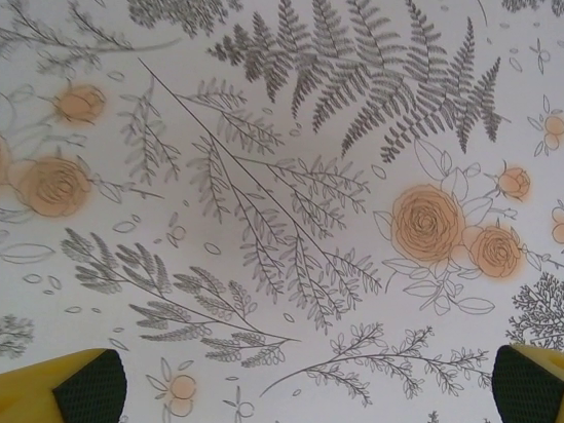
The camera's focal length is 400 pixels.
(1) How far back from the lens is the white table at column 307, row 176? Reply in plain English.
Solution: Its depth is about 0.196 metres.
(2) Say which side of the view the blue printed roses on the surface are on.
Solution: The roses are orange, not blue; they're on both sides.
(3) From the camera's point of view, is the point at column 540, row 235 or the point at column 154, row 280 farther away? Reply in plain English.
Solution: The point at column 540, row 235, I'd say.
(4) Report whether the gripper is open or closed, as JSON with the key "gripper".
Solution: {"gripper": "open"}
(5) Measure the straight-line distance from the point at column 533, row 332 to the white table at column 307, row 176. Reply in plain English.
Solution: Around 0.144 metres, point to point.
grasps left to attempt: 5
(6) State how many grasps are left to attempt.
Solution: There are 5 grasps left to attempt.
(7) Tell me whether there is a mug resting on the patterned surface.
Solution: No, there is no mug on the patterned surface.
